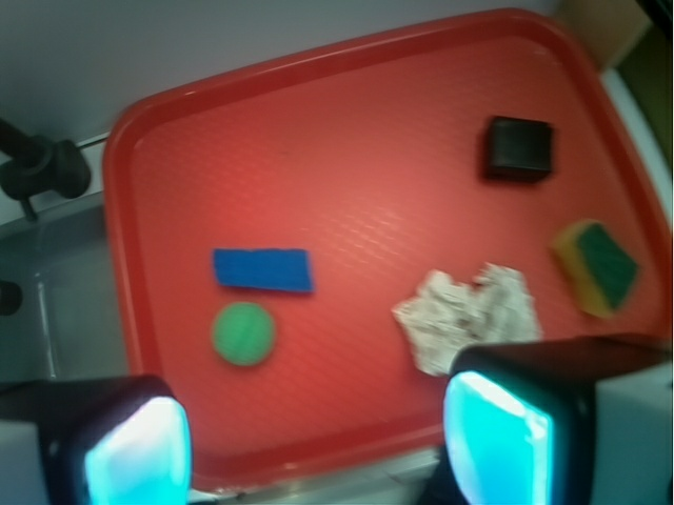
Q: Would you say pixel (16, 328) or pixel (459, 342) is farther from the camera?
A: pixel (16, 328)
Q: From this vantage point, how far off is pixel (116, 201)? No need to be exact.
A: 26 centimetres
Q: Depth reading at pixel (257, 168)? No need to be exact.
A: 27 centimetres
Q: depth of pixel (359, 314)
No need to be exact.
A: 25 centimetres
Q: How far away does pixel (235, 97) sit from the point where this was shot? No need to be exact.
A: 28 centimetres
